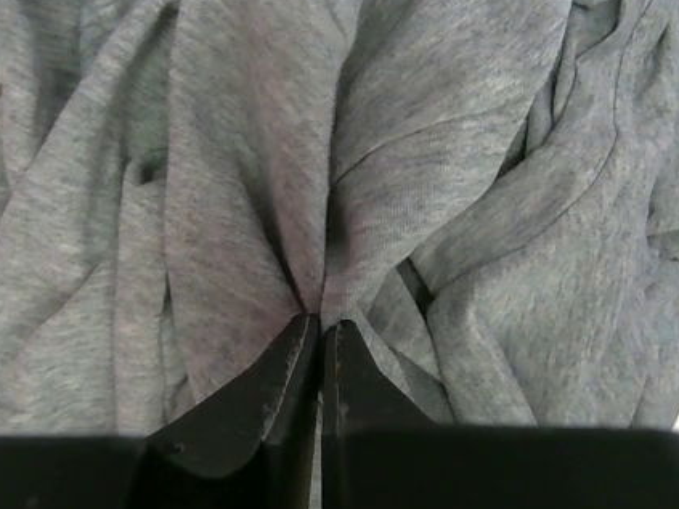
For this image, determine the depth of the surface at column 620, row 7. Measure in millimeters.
182 millimeters, roughly.
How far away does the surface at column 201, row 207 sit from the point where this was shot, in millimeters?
Looks like 151 millimeters.
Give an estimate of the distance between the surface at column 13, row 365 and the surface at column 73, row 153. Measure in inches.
Looks like 2.3 inches.
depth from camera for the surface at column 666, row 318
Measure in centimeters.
About 20.5 centimeters from the camera.
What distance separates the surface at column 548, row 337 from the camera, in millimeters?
Around 172 millimeters.
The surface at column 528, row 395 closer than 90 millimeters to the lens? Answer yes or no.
No.
